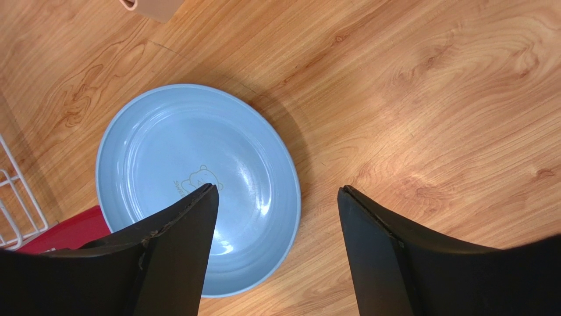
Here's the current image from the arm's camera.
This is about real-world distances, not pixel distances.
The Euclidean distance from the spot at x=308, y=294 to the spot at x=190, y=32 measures 0.27 meters.
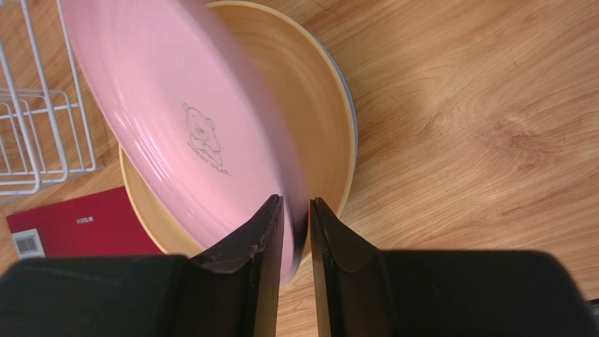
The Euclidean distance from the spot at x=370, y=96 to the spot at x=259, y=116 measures 0.12 meters.
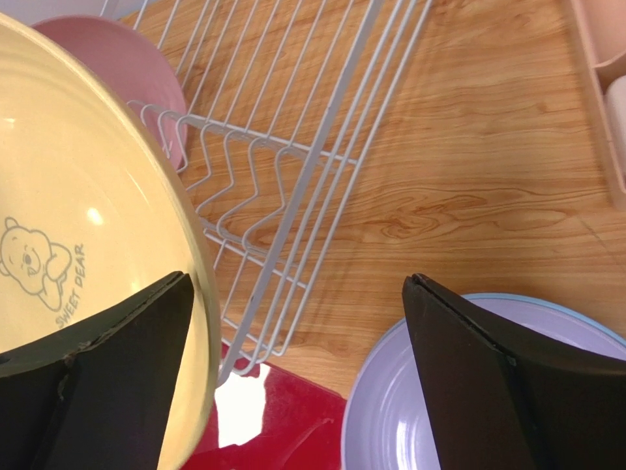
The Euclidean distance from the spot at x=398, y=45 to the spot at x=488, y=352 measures 0.35 meters.
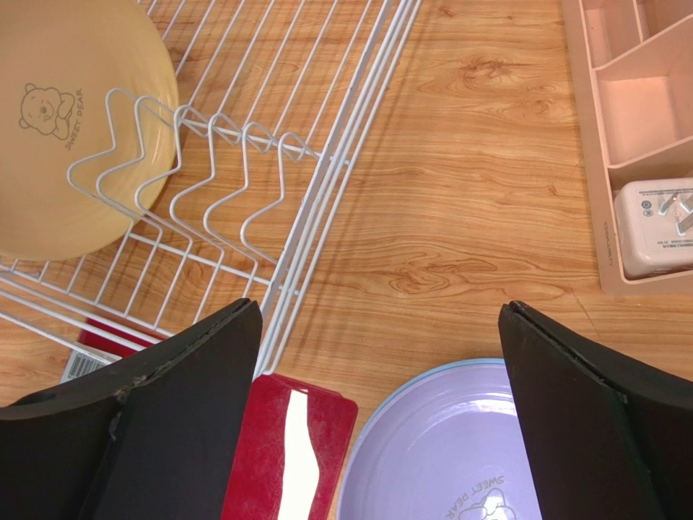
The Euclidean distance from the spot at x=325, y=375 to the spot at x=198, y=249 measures 0.16 meters.
